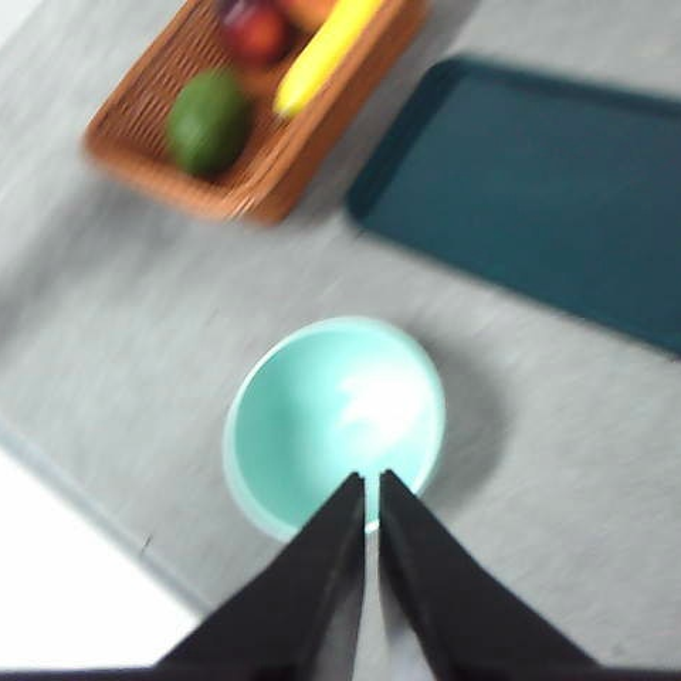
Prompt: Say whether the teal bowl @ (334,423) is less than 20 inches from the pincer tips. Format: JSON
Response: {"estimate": true}

